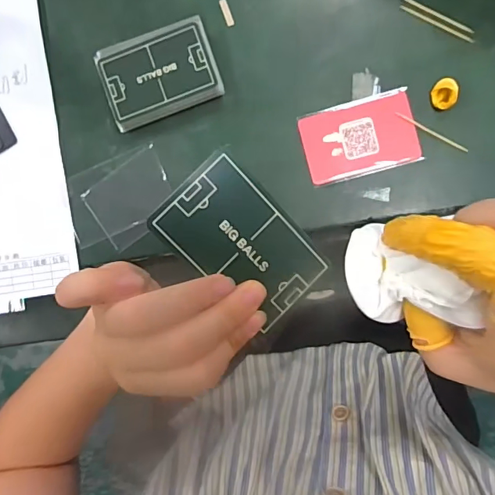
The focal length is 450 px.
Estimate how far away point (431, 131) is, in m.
0.344
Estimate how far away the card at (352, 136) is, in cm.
35.1
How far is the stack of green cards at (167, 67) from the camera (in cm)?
35.4
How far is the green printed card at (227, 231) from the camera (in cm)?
22.1
